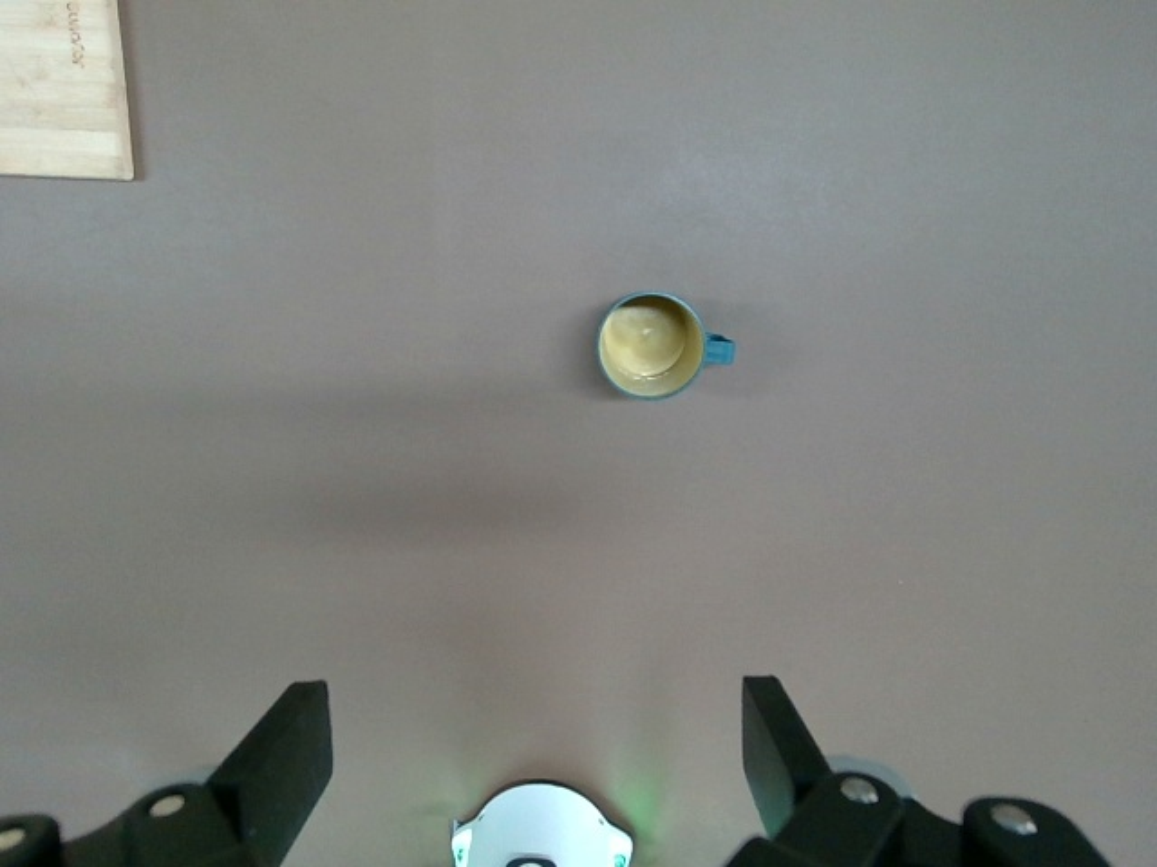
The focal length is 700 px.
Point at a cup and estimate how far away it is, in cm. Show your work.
Position in the image: (657, 344)
Edges: (602, 370), (698, 319)
Span in the image = √((698 − 602)² + (370 − 319)²) = 109 px
True span ≈ 9.2 cm
Depth = focal length × true span ÷ span in the image = 700 × 9.2 ÷ 109 = 59.1 cm
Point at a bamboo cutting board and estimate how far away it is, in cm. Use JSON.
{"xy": [62, 62], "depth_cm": 57.8}
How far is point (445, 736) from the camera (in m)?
0.715
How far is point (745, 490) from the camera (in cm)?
64.0
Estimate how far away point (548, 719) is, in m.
0.705
